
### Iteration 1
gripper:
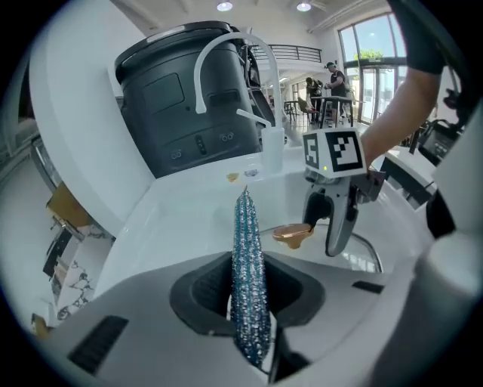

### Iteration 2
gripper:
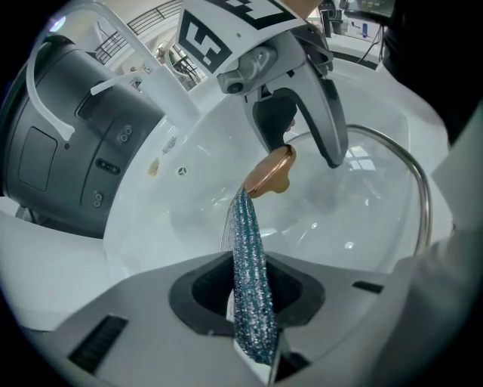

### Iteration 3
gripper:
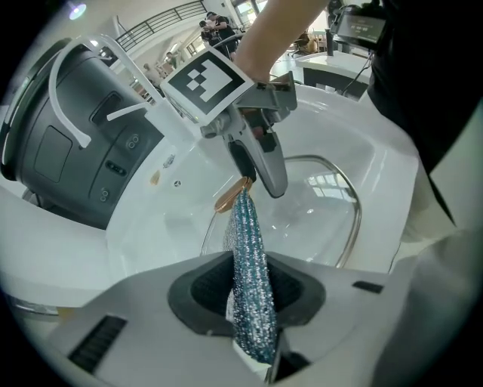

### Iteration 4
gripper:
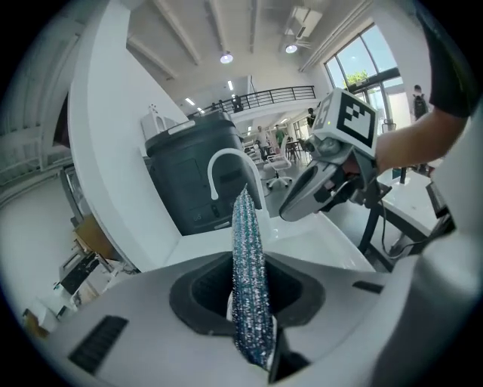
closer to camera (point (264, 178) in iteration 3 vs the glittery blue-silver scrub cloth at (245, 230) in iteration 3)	The glittery blue-silver scrub cloth at (245, 230) in iteration 3
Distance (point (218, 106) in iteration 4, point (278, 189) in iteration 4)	500 centimeters
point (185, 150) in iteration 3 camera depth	24 centimeters
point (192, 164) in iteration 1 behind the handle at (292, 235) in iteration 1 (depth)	31 centimeters
